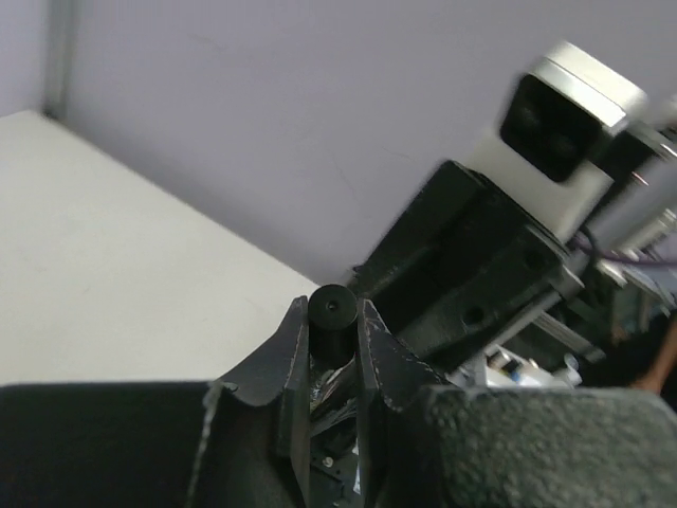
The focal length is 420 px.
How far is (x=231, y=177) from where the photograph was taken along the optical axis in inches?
32.97

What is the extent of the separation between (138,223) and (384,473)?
75.7cm

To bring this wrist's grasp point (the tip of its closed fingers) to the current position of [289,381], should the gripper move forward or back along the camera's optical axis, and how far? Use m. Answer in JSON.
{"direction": "back", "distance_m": 0.071}

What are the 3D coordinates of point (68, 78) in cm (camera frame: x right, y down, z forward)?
(-53.7, -35.7, 80.8)

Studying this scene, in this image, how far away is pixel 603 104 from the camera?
151mm

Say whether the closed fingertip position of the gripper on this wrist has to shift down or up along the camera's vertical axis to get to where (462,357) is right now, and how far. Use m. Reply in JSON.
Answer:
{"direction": "down", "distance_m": 0.027}

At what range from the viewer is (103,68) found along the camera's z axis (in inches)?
30.65

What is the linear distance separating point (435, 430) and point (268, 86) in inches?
30.10

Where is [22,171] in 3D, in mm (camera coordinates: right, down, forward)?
(-519, -144, 670)

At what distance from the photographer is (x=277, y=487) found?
66mm

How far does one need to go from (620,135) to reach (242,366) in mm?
157

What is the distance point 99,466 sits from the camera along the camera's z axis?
0.03m

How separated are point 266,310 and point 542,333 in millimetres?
1740

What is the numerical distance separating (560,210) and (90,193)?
0.76m

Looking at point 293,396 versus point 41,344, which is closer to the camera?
point 293,396

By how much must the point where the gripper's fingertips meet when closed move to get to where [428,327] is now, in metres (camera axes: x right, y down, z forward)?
(0.038, 0.010, 0.021)

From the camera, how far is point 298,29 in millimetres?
655

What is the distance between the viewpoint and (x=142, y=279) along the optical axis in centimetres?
65.5

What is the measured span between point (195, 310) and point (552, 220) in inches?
23.33

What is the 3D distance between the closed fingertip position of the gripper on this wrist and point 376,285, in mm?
33

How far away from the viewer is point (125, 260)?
0.66 m

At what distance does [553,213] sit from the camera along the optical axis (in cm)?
18.2

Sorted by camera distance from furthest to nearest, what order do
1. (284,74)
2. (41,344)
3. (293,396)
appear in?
(284,74) > (41,344) > (293,396)

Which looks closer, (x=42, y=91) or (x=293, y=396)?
(x=293, y=396)

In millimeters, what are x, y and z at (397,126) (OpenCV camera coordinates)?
(95, -226, 700)

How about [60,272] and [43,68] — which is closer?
[60,272]

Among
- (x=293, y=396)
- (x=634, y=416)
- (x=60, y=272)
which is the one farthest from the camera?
(x=60, y=272)
